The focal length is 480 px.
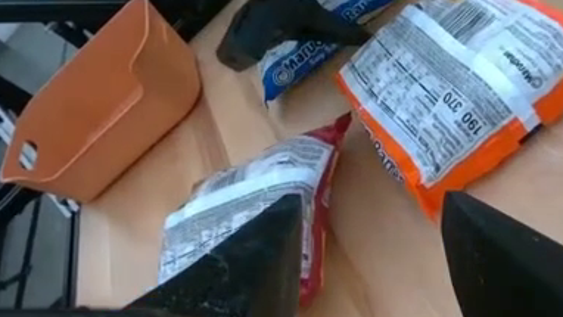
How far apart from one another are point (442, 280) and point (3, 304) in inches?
114.59

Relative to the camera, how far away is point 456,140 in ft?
0.710

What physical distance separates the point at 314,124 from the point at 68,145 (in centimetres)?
33.6

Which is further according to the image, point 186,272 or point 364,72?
point 364,72

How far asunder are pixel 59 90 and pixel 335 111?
354 millimetres

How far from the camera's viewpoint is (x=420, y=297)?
21.9cm

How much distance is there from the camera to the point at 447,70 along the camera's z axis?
232mm

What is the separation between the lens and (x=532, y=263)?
0.068 m

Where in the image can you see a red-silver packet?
(249,208)

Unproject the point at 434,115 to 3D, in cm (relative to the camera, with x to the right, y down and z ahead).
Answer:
(7.5, -2.1, 22.7)

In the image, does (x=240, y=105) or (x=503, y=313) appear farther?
(x=240, y=105)

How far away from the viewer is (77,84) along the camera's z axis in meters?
0.540

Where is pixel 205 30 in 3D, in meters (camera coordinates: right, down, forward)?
(-0.085, -0.146, 0.545)

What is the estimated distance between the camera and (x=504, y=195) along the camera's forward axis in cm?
21.5

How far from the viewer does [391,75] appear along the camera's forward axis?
0.260 metres

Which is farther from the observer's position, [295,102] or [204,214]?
[295,102]

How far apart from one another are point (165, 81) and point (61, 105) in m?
0.182

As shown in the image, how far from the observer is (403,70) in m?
0.256
